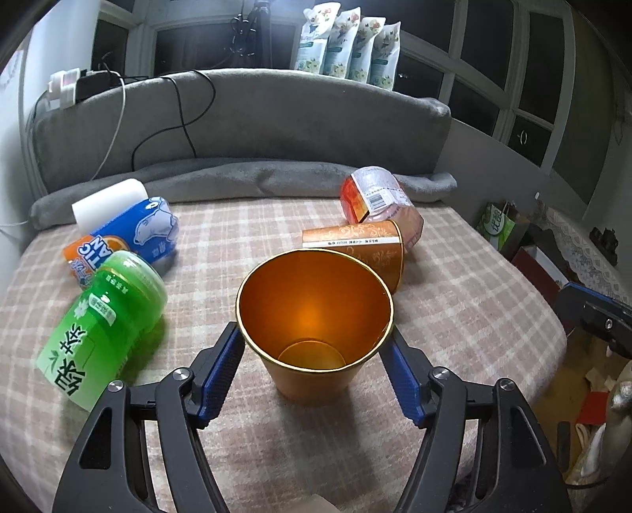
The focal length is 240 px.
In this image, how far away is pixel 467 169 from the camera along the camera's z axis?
0.486 m

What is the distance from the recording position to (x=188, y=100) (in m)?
0.264

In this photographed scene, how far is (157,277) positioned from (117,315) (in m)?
0.045

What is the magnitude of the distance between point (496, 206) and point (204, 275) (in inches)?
32.97

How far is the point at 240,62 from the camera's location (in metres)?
0.318

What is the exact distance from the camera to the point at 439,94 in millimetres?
1043

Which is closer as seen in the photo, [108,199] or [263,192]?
[108,199]

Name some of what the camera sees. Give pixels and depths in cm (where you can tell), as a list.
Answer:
- orange can [85, 252]
- blue tissue pack [145, 229]: 18.7 cm
- green bottle [106, 323]: 11.0 cm
- grey headboard [236, 126]: 31.7 cm

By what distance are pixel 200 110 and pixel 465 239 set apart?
1.542 feet

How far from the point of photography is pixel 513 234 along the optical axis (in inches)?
21.35

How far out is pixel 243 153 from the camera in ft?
1.150

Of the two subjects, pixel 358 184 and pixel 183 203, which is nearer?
pixel 358 184

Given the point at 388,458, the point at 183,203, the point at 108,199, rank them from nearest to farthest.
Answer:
the point at 388,458 → the point at 108,199 → the point at 183,203

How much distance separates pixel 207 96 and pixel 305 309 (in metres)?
0.330

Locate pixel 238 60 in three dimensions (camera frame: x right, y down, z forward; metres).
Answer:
(-0.134, -0.372, 0.316)

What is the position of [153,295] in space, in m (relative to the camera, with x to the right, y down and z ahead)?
(-0.114, 0.024, 0.148)

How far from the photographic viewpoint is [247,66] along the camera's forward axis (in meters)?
0.322

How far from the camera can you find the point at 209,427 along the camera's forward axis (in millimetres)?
121
